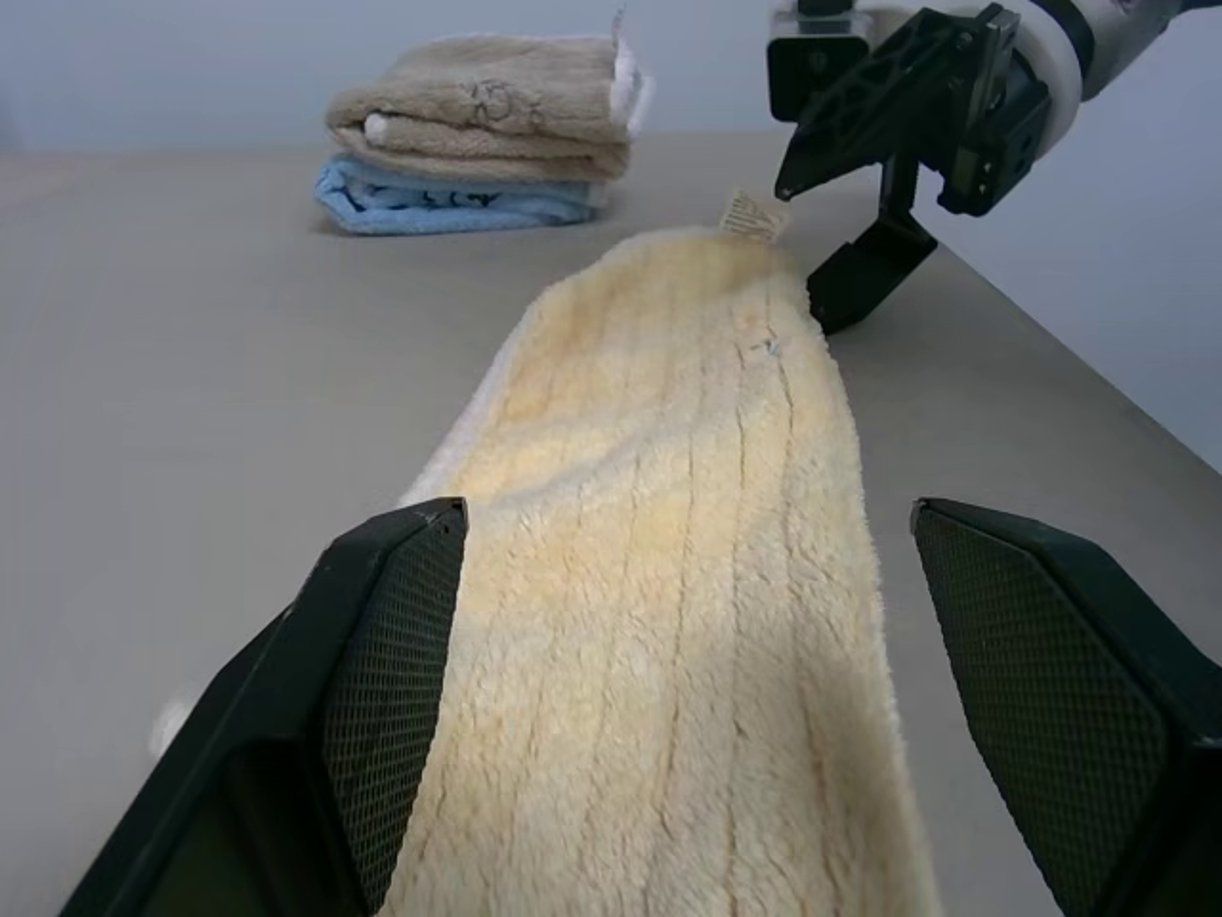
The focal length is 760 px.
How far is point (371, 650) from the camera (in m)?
0.07
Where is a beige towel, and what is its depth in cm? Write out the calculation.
Position in the image: (482, 106)
Opposite edges: (329, 108), (646, 108)
Apparent size = 646 − 329 = 317 px
True size ≈ 15.4 cm
Distance = focal length × true size ÷ apparent size = 760 × 15.4 ÷ 317 = 36.9 cm
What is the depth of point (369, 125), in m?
0.36
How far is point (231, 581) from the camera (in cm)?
17.4
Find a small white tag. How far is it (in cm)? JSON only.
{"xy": [749, 218], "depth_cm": 34.7}
